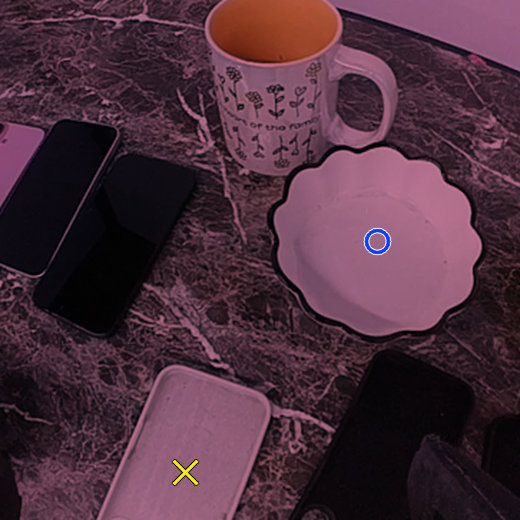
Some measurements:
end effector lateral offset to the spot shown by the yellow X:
left by 2 cm
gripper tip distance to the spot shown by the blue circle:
26 cm
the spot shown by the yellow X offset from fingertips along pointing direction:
12 cm
